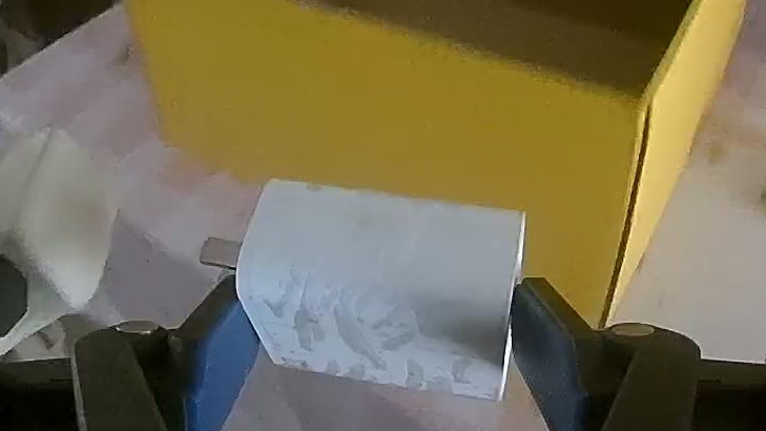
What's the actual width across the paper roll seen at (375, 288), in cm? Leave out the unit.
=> 4.5
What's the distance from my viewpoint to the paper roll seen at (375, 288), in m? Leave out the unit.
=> 0.124
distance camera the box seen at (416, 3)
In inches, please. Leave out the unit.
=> 19.6
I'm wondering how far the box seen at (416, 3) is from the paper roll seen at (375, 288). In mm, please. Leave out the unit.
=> 388
